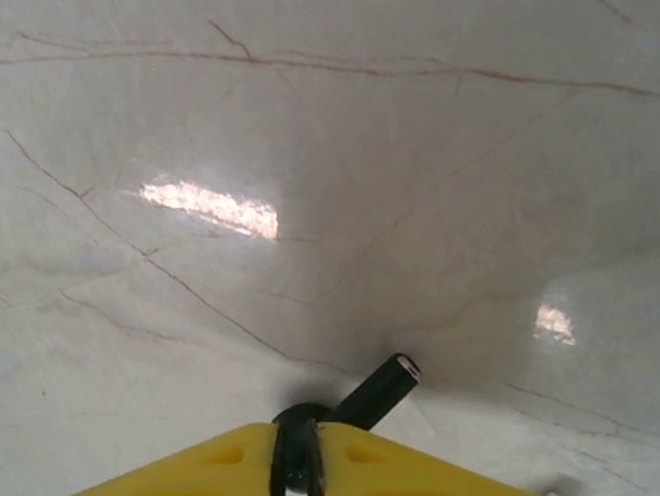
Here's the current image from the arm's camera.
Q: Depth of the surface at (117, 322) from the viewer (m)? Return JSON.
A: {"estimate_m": 0.111}
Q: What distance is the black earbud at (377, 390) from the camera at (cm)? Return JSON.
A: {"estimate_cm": 10.0}
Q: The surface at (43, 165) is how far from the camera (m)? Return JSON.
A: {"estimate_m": 0.098}
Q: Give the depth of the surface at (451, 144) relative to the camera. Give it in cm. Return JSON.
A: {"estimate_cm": 8.2}
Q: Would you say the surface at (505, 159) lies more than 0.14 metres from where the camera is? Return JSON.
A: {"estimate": false}
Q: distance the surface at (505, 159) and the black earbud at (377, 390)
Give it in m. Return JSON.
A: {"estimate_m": 0.042}
